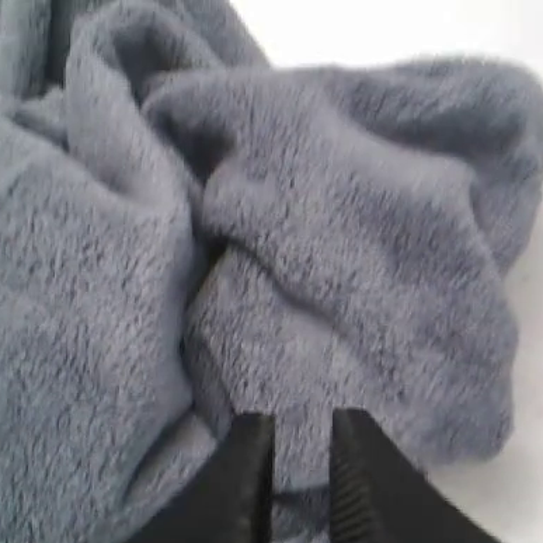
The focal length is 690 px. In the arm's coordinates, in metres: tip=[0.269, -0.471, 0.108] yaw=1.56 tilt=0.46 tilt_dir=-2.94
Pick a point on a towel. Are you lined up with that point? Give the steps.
Towel: pixel (132, 235)
Going straight down, the gripper lands at: (330, 442)
Error right in the picture ≈ -0.054 m
Error up in the picture ≈ 0.057 m
Picture right, in the arm's axes = (cos(yaw), sin(yaw)) = (cos(1.56), sin(1.56)) = (0.011, 1.000)
Picture up, in the arm's axes = (-sin(yaw), cos(yaw)) = (-1.000, 0.011)
Move = error right × picture right + error up × picture up = -0.054 × (0.011, 1.000) + 0.057 × (-1.000, 0.011) = (-0.058, -0.053) m
Goal = tip + move = (0.269, -0.471) + (-0.058, -0.053) = (0.211, -0.524) m
Distance to move = √((-0.058)² + (-0.053)²) = 0.079 m
Lined up (within 0.02 m)? 0.079 ≥ 0.02, so no
